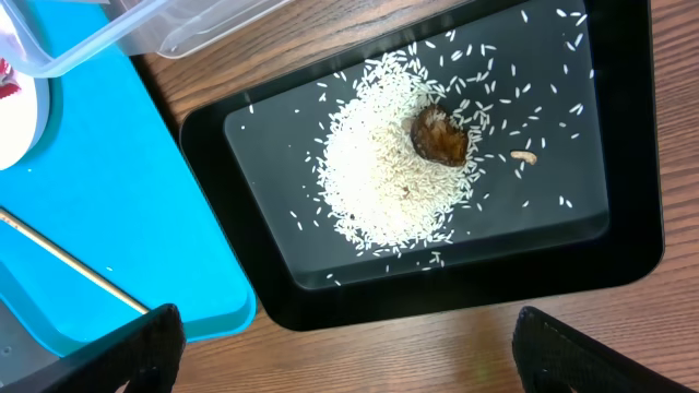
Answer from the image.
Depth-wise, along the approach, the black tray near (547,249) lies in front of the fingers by 0.148 meters.
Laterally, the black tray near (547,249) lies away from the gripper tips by 0.147 meters to the right.
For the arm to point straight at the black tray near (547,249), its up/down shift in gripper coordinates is 0.072 meters down.
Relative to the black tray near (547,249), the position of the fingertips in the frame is lower.
